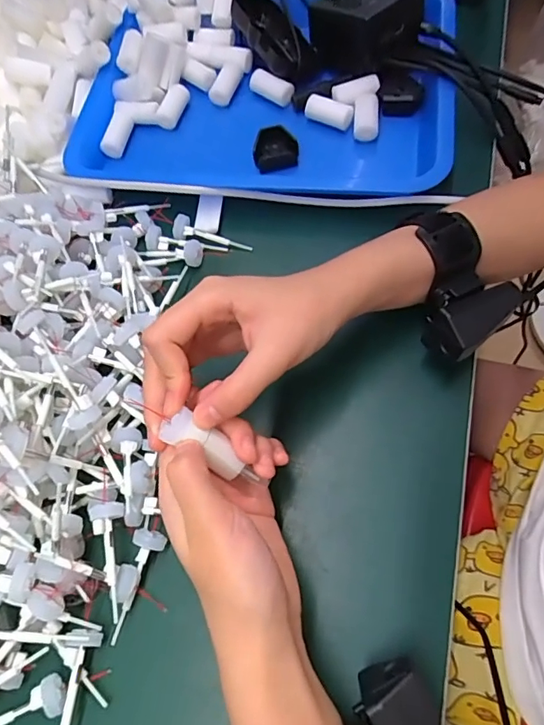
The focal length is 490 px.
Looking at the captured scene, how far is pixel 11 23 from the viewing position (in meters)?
0.48

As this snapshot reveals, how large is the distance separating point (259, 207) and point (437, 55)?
8.11 inches

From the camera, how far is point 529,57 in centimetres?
141.6

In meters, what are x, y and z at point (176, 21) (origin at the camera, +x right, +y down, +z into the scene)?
(-0.093, -0.335, 0.478)

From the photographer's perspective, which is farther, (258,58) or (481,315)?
(258,58)

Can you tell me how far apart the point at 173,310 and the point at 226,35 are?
0.39 metres

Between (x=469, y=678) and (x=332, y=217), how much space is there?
422 mm

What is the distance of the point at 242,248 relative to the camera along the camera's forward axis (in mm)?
406

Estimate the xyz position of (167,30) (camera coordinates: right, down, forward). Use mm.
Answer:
(-100, -318, 465)

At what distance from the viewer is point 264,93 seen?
46.7 centimetres

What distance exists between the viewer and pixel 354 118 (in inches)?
17.07

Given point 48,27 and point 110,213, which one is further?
point 48,27

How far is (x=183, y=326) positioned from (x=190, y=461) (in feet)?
0.22

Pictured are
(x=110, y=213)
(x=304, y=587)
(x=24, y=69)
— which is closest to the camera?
(x=304, y=587)

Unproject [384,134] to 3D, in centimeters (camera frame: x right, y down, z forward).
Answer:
(10.2, -20.8, 44.6)

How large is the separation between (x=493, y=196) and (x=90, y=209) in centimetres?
30.9

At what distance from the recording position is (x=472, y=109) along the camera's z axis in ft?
1.37

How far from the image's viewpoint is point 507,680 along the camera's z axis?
43.4cm

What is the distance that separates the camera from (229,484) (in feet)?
0.89

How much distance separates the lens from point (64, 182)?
0.42 m

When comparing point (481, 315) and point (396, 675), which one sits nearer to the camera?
point (396, 675)

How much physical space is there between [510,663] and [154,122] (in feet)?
1.94

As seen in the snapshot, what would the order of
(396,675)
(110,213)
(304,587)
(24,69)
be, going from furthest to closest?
(24,69)
(110,213)
(304,587)
(396,675)
